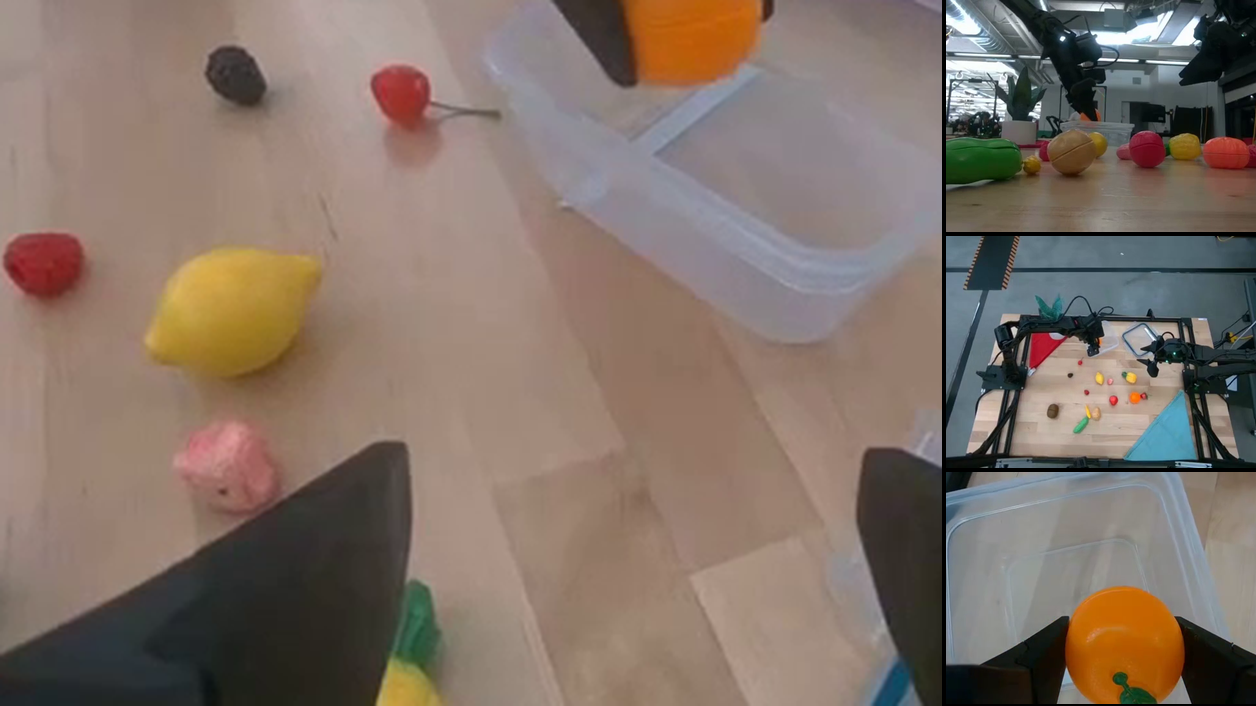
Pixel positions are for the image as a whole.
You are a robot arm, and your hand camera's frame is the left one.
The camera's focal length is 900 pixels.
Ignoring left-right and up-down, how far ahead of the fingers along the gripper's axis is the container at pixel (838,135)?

29.5 cm

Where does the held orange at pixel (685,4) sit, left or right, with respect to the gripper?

right

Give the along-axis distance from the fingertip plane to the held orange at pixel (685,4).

20.6 cm

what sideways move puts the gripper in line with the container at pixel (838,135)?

10.8 cm right

